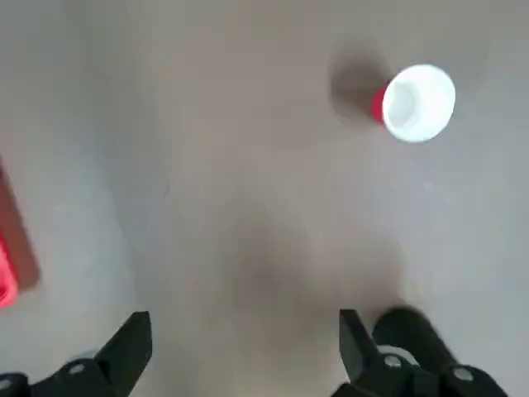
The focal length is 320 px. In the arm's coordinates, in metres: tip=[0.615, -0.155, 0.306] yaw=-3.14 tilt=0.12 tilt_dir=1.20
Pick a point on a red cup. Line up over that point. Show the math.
Red cup: at (413, 102)
Where the gripper would land: (269, 189)
Gap right in the image ≈ 0.184 m
Gap up in the image ≈ 0.116 m
Image right, in the arm's axes = (cos(yaw), sin(yaw)) = (cos(-3.14), sin(-3.14)) = (-1.000, -0.002)
Image up, in the arm's axes = (-sin(yaw), cos(yaw)) = (0.002, -1.000)
Move = gap right × image right + gap up × image up = 0.184 × (-1.000, -0.002) + 0.116 × (0.002, -1.000) = (-0.184, -0.116) m
Target = tip + move = (0.615, -0.155) + (-0.184, -0.116) = (0.431, -0.271) m
Length of the move = √((-0.184)² + (-0.116)²) = 0.218 m
Lined up already (within 0.02 m)? 0.218 ≥ 0.02, so no
